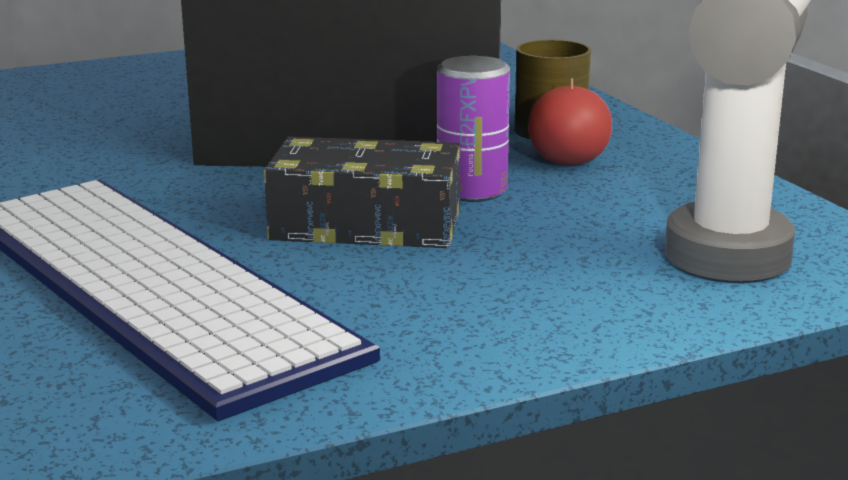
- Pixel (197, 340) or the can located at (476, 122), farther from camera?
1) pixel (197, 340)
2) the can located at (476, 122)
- 2)
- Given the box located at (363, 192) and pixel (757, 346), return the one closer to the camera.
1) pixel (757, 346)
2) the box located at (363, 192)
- 1)
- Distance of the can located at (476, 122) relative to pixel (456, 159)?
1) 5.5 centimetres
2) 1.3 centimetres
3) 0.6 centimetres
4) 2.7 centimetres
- 1)
